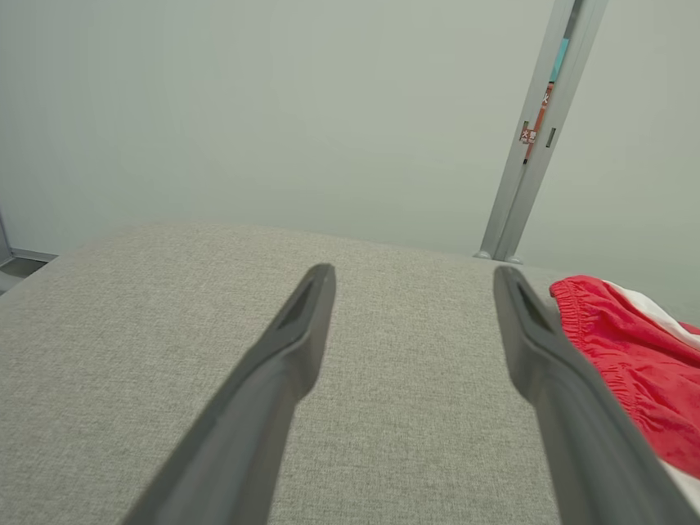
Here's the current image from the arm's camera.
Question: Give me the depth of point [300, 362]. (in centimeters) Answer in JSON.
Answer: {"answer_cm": 8.1}

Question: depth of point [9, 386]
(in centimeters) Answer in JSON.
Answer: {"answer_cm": 26.3}

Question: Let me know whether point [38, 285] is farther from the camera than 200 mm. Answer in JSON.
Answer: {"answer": true}

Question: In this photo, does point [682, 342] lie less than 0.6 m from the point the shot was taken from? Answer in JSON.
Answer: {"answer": true}

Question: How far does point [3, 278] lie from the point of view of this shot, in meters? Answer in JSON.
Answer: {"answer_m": 0.795}

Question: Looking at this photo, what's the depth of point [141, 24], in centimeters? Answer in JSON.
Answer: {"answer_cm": 66.6}

